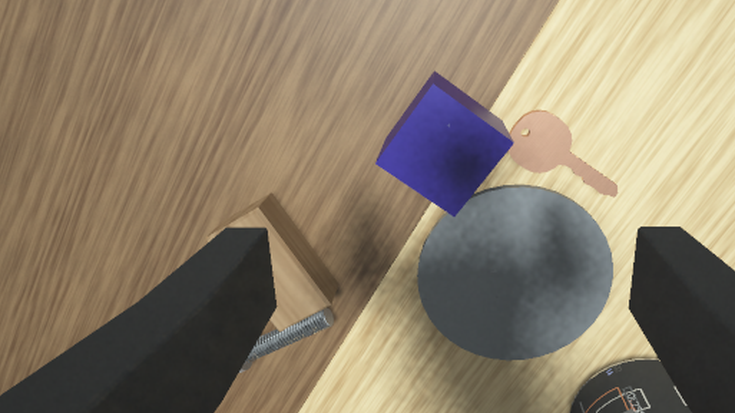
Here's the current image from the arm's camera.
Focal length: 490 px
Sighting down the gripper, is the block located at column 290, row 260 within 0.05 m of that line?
no
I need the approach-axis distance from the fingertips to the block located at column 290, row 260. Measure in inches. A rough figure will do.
approx. 4 in
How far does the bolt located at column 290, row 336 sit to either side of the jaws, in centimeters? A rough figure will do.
8 cm left
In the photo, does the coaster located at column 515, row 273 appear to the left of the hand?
no
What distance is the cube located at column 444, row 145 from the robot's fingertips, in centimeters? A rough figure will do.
approx. 9 cm
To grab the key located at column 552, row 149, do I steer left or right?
right
